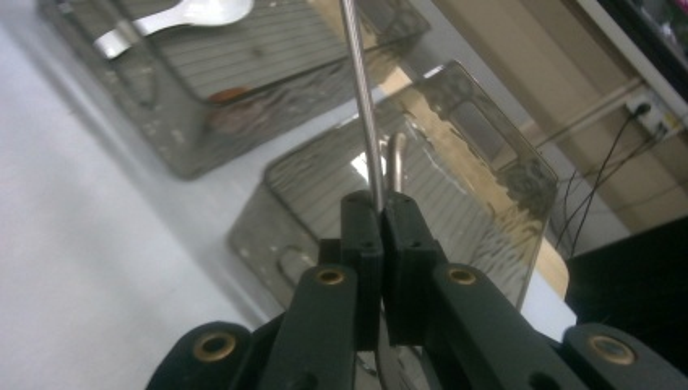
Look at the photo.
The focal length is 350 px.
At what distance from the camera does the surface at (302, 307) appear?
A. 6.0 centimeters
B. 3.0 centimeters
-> A
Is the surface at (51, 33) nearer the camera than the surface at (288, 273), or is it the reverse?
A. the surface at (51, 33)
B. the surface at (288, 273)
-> B
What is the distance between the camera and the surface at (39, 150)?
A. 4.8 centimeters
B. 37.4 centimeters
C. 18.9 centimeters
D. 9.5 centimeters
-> C
